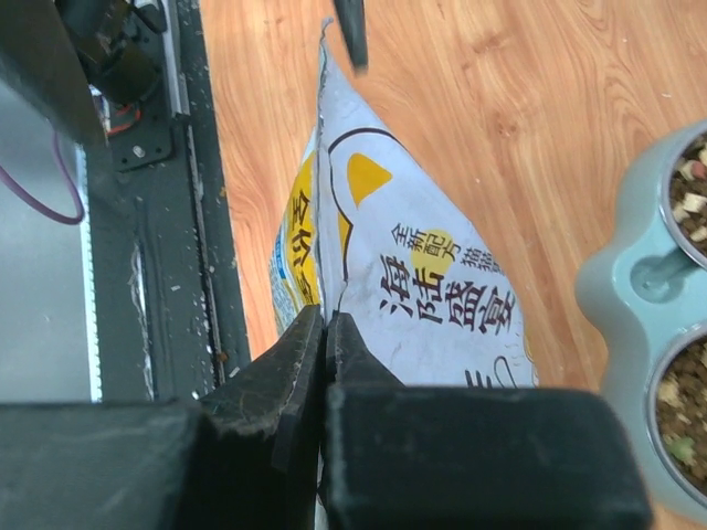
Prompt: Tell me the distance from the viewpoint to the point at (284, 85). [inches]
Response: 19.2 in

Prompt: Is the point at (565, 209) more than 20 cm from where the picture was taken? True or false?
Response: true

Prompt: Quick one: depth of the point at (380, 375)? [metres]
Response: 0.092 m

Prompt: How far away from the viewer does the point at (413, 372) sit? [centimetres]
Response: 17.4 cm

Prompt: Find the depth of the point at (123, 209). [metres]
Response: 0.490 m

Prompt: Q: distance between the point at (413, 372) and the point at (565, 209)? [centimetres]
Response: 29.4 cm

